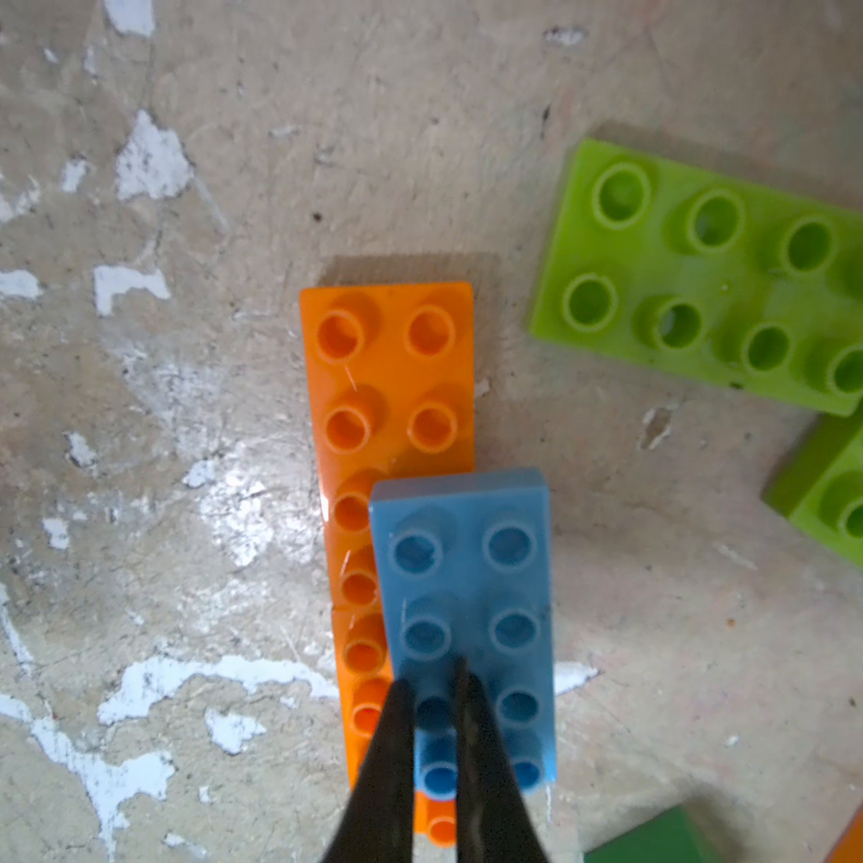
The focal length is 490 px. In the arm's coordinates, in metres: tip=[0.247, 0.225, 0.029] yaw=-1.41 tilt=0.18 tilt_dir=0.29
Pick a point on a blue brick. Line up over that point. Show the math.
Blue brick: at (461, 583)
Spot straight below the gripper: (432, 707)
Gap right in the picture ≈ 0.005 m
Gap up in the picture ≈ 0.026 m
Picture right, in the arm's axes = (cos(yaw), sin(yaw)) = (cos(-1.41), sin(-1.41)) = (0.160, -0.987)
Picture up, in the arm's axes = (-sin(yaw), cos(yaw)) = (0.987, 0.160)
Move = gap right * picture right + gap up * picture up = 0.005 * (0.160, -0.987) + 0.026 * (0.987, 0.160) = (0.026, -0.001) m
Goal = tip + move = (0.247, 0.225) + (0.026, -0.001) = (0.273, 0.224) m
Length of the move = sqrt(0.026^2 + (-0.001)^2) = 0.026 m
Already lined up (within 0.02 m)? 0.026 >= 0.02, so no
